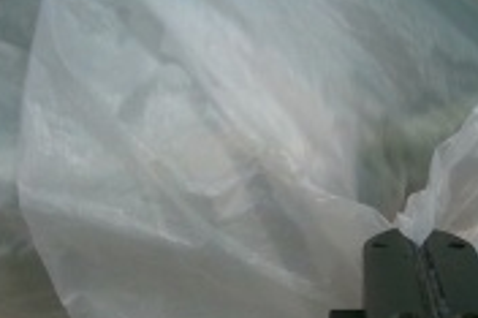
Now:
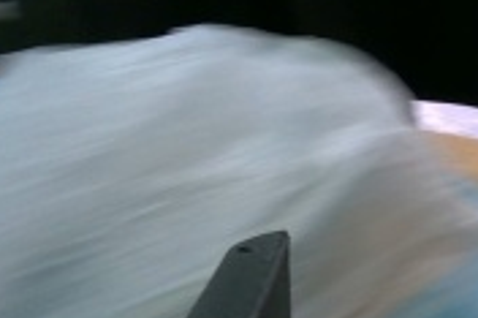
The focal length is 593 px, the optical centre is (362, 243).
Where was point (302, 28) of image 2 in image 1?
out of view
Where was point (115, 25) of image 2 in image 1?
out of view
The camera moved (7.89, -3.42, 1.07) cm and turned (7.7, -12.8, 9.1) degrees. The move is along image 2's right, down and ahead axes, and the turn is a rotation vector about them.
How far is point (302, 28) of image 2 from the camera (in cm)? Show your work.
In image 1: out of view, so can't triangulate
Estimated depth ~ 151.3 cm
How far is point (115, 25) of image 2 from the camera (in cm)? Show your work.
In image 1: out of view, so can't triangulate
Estimated depth ~ 120.2 cm
